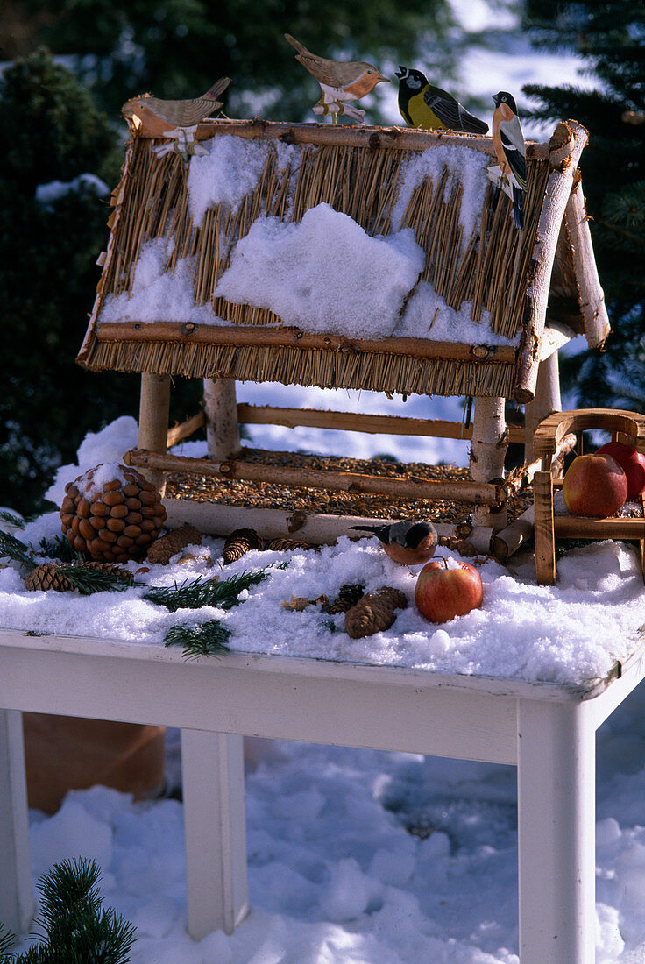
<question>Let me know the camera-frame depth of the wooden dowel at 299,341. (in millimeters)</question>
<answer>1473 mm.</answer>
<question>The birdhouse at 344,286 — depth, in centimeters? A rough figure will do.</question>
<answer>147 cm.</answer>
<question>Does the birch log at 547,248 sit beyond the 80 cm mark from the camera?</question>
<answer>Yep.</answer>
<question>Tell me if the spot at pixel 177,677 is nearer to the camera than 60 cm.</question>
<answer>Nope.</answer>
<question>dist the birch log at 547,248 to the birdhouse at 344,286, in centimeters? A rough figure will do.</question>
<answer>22 cm.</answer>
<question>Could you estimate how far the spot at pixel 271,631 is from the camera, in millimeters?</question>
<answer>1351 mm.</answer>
